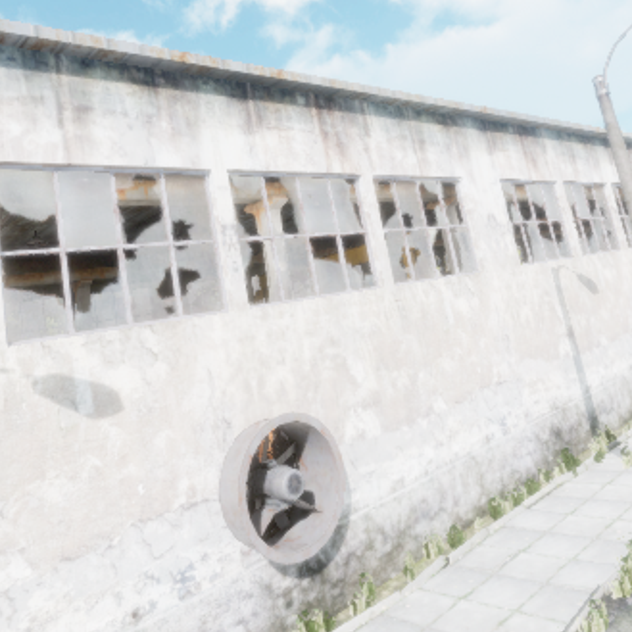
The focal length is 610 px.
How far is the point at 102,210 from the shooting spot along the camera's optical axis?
21.4m

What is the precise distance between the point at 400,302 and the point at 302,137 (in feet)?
14.2

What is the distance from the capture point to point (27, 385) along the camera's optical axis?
872 centimetres

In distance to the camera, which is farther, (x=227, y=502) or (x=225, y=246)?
(x=225, y=246)

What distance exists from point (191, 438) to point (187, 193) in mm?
6160

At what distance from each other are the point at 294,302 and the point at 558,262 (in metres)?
11.0

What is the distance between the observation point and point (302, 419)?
10.9 meters

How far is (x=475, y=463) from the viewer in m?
15.1

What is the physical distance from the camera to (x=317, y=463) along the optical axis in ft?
38.4

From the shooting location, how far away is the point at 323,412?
1220 centimetres

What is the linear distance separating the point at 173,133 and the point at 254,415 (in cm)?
516

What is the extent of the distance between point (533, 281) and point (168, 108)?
1210 centimetres

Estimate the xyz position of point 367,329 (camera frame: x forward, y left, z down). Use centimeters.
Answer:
(1329, -110, 19)

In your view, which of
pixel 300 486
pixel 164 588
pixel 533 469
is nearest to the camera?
pixel 164 588

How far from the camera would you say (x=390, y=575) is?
12.8 m

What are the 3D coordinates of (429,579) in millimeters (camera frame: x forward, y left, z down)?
(12472, -2087, 4660)

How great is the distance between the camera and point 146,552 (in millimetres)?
9657

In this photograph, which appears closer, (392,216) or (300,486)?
(300,486)

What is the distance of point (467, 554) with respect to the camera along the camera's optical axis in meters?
13.2

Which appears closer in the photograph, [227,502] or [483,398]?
[227,502]

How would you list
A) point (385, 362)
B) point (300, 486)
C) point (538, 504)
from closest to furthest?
1. point (300, 486)
2. point (385, 362)
3. point (538, 504)

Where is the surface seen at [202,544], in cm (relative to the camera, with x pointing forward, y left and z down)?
(1026, 173, 336)

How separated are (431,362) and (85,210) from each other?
13.3 metres
